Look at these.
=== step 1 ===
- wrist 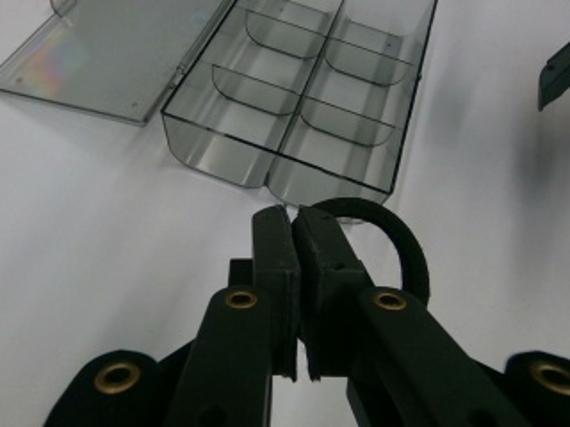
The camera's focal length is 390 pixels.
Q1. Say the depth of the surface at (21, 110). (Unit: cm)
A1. 23.0

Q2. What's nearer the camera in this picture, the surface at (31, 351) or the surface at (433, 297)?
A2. surface at (31, 351)

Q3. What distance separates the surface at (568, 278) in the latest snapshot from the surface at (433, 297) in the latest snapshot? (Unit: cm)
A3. 8.8

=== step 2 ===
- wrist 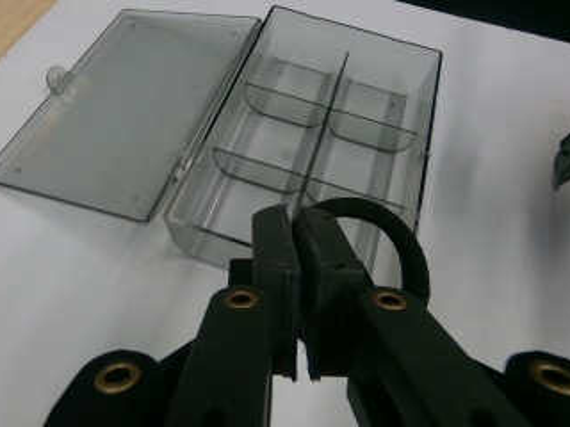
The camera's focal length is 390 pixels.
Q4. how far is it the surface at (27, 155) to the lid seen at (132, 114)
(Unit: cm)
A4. 7.3

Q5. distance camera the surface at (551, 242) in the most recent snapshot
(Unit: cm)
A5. 26.3

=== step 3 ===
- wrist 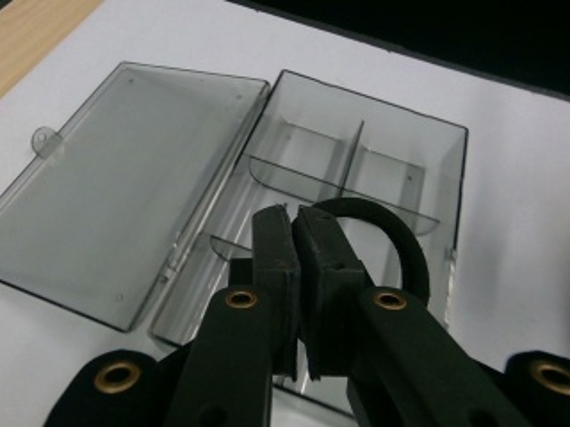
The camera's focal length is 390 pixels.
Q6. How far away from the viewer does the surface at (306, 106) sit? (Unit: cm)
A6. 26.8

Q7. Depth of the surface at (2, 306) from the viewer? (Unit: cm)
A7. 19.4

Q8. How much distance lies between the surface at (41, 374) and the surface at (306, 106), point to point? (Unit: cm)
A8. 22.2

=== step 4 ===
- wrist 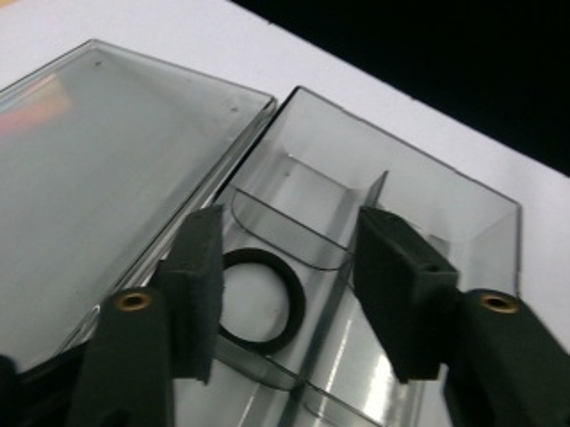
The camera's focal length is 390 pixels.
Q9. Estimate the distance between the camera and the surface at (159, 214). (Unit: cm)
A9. 17.8

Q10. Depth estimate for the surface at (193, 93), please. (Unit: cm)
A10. 22.9

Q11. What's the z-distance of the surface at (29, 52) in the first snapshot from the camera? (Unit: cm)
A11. 25.1

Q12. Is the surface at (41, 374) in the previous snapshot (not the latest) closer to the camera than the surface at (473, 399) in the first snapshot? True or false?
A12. false

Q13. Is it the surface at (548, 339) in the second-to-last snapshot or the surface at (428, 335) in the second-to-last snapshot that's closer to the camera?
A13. surface at (428, 335) in the second-to-last snapshot

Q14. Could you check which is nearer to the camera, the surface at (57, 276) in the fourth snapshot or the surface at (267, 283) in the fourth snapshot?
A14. surface at (57, 276) in the fourth snapshot

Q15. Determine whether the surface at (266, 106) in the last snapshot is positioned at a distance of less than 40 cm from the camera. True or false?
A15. true

